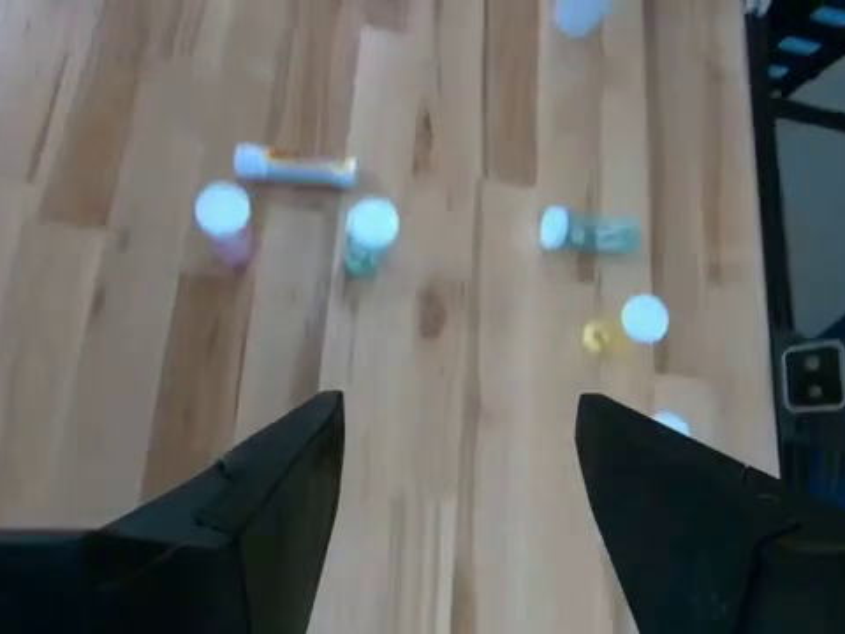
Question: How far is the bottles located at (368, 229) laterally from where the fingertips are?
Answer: left: 4 cm

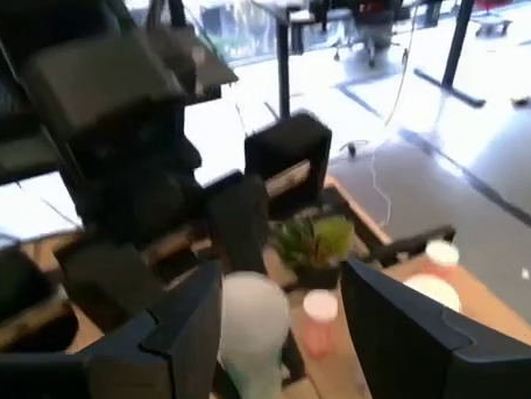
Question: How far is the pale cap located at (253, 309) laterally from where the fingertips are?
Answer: left: 1 cm

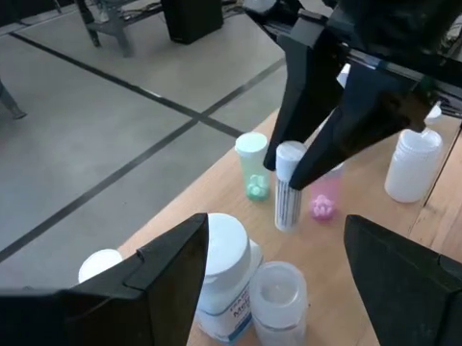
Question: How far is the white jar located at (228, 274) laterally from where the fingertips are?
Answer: left: 2 cm

